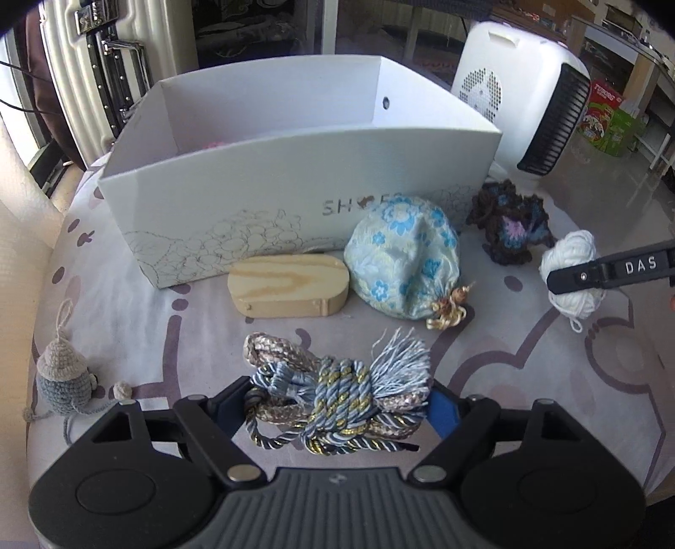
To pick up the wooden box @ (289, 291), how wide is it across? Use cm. 4.9 centimetres, roughly.
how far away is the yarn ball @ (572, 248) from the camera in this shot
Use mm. Approximately 185 millimetres.
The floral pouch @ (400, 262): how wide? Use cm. Just about 8.9 centimetres.
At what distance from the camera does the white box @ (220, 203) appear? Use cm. About 19.1 centimetres from the camera.
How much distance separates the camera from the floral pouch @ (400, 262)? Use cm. Close to 21.7 centimetres.
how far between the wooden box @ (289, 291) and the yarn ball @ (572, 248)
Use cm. It comes to 21.7 centimetres.
